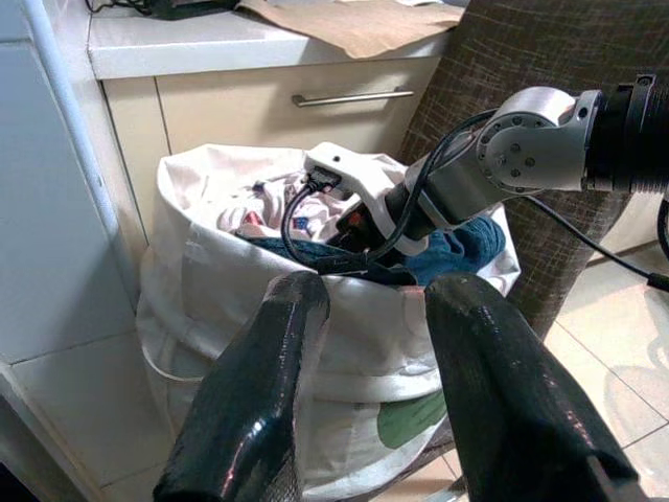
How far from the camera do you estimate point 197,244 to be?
30.6cm

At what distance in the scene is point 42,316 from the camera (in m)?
0.376

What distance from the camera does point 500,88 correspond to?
56.4cm

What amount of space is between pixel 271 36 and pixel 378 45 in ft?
0.483

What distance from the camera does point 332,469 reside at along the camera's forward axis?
40.0 centimetres

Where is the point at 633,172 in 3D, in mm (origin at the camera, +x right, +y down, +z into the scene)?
(155, -44, 218)

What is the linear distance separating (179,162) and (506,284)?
1.095ft

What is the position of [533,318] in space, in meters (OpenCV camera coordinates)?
(0.242, 0.078, 0.518)

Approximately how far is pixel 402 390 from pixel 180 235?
0.219 meters

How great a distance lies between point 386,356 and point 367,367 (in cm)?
1.8

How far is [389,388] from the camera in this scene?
349mm

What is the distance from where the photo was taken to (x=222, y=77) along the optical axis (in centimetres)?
55.1

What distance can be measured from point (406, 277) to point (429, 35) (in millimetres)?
460

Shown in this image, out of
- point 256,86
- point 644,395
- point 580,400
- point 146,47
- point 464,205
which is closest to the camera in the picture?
point 580,400

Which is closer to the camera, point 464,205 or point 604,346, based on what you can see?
point 464,205

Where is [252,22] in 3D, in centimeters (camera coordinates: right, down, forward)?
(-12.7, -34.9, 62.7)

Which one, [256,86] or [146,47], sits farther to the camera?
[256,86]

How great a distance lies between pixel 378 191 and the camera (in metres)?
0.316

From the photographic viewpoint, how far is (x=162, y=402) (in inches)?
14.69

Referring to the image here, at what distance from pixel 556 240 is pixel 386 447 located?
303mm

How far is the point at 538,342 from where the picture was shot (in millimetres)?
69

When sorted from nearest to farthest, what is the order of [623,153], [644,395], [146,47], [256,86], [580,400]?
[580,400] → [623,153] → [146,47] → [256,86] → [644,395]

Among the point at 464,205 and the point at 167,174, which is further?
the point at 167,174
